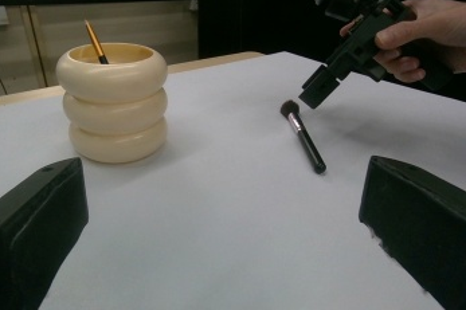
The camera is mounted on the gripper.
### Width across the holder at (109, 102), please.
9.7 cm

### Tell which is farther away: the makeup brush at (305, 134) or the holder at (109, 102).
The makeup brush

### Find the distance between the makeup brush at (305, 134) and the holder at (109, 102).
22.6 cm

